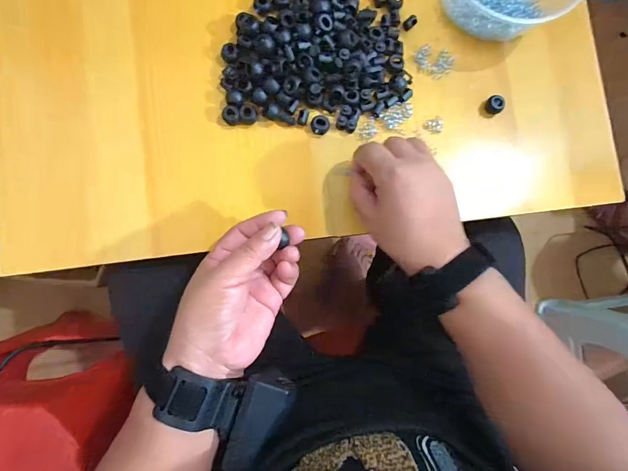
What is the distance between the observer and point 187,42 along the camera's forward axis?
34.3 centimetres

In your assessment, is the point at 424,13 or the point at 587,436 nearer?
the point at 587,436

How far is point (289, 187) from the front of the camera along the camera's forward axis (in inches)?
13.25

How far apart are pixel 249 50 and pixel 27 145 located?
22.3 cm

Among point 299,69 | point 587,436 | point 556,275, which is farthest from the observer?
point 556,275

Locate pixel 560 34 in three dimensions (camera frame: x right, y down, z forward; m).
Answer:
(0.256, -0.208, 0.358)

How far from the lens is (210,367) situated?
0.249 m

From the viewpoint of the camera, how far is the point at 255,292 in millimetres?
292

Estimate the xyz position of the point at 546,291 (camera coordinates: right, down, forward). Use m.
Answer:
(0.590, 0.143, 0.861)

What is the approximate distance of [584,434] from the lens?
225 mm

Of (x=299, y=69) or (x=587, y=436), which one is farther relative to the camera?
(x=299, y=69)

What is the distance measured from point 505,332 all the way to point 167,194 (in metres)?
0.303

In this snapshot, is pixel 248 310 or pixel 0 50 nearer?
pixel 248 310

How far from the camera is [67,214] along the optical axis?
0.352 metres

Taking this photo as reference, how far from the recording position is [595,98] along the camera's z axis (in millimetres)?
353

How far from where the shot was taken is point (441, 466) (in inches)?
9.57

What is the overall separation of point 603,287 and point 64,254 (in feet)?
3.551

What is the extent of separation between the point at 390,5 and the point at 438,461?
1.329 feet

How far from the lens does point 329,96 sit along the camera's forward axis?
0.330m

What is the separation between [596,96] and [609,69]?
1.071 meters

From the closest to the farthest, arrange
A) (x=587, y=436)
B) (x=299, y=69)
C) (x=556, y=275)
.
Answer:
(x=587, y=436)
(x=299, y=69)
(x=556, y=275)

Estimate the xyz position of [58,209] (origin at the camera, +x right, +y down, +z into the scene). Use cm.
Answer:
(-24.6, -2.4, 35.0)

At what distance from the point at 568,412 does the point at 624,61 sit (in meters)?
1.307
